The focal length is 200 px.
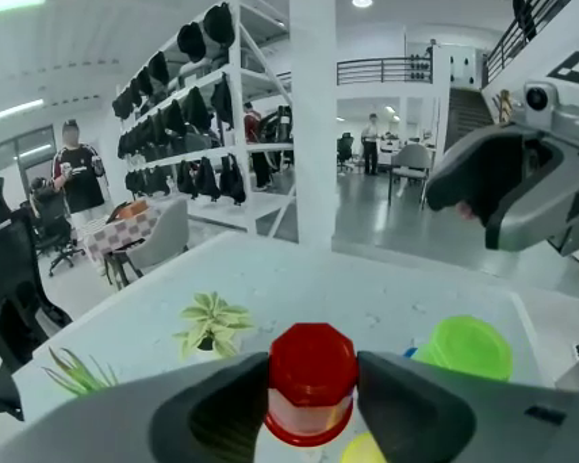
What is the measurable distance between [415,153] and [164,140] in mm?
2503

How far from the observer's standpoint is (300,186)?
1.436 meters

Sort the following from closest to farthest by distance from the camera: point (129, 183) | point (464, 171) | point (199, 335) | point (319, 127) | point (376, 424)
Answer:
point (376, 424) < point (464, 171) < point (199, 335) < point (319, 127) < point (129, 183)

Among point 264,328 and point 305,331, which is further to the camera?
point 264,328

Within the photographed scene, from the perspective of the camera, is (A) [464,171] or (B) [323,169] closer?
(A) [464,171]

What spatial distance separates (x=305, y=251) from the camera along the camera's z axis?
495mm

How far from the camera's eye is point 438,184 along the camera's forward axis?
0.119m

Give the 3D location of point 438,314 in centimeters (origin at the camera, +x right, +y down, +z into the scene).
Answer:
(24.1, 13.1, 26.1)

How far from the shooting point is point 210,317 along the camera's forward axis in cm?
21.9

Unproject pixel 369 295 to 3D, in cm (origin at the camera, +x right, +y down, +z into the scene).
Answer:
(14.0, 11.2, 32.7)

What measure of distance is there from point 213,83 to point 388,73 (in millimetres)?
6477

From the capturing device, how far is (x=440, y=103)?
2149mm

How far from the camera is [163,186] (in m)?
1.651

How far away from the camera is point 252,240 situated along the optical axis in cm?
57.3

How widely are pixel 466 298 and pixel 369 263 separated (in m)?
0.208

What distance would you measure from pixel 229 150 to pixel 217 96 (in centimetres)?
28.4

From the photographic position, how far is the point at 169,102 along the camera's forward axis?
1.216 metres

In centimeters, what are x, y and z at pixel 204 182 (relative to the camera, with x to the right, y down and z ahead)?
(-50.5, -30.0, 118.8)

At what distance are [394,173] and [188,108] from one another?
7.712ft

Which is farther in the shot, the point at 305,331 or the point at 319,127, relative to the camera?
the point at 319,127

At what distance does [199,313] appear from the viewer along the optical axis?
0.727 feet

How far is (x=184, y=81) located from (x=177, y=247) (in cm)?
116.8

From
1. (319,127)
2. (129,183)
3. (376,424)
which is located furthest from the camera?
(129,183)
